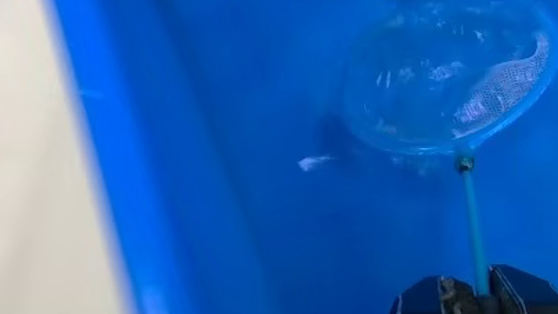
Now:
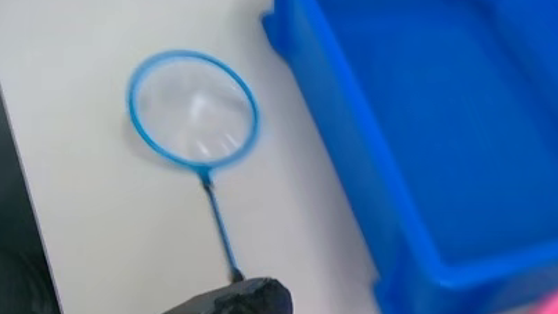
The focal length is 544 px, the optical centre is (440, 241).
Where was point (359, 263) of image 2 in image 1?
out of view
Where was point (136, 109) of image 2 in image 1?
out of view
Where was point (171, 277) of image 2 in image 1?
out of view
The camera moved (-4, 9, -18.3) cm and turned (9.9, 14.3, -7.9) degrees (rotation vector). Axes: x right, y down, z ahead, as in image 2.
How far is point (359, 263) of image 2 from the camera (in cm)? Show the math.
In image 1: out of view, so can't triangulate
Depth by eye ~ 27.8 cm
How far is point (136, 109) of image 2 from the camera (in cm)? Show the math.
In image 1: out of view, so can't triangulate
Depth by eye ~ 29.4 cm
